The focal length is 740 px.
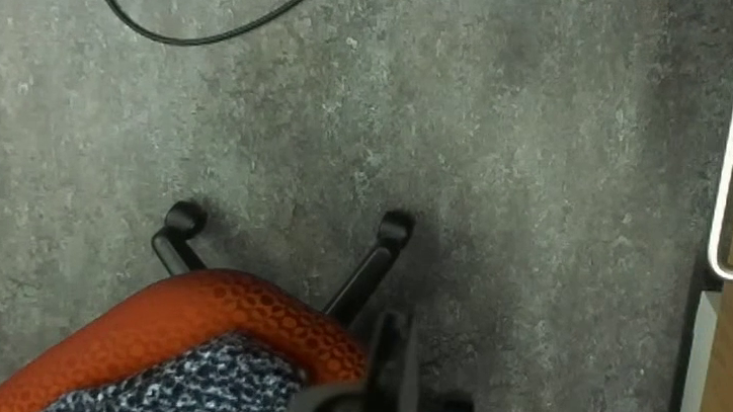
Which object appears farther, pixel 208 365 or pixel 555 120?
pixel 555 120

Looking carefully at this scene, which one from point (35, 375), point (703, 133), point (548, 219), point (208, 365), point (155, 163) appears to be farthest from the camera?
point (155, 163)

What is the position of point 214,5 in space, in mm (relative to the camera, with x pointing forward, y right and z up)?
(1146, -218, 293)

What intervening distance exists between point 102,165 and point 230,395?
725mm

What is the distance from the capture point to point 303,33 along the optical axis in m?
1.117

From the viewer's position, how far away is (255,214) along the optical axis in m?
1.220

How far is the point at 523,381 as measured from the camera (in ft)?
3.879

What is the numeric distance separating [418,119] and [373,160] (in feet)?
0.314

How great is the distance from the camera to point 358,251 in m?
1.189

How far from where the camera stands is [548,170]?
1.075m

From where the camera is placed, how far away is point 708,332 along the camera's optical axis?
91.4 centimetres

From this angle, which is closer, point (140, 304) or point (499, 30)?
point (140, 304)

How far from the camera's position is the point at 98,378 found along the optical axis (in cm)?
71.0

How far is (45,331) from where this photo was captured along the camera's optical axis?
4.660ft

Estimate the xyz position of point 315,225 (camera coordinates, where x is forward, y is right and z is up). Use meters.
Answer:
(1.197, -0.078, -0.031)

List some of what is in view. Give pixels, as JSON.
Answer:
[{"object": "handle", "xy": [726, 168]}]

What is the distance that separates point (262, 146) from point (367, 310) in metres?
0.309

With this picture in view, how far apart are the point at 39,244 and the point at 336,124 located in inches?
23.24
